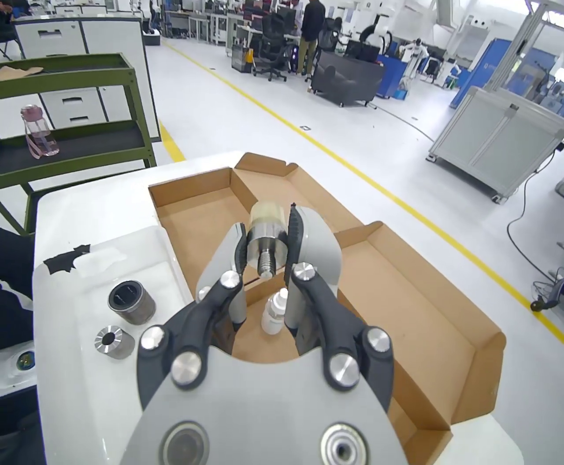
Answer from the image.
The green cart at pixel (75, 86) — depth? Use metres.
~0.65 metres

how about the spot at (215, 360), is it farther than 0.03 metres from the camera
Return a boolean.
true

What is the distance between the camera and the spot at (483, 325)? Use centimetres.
~37 centimetres

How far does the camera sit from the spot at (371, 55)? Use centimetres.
~261 centimetres

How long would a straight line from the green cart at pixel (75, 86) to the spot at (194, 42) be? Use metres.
~5.59 metres

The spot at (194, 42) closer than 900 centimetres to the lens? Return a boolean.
true

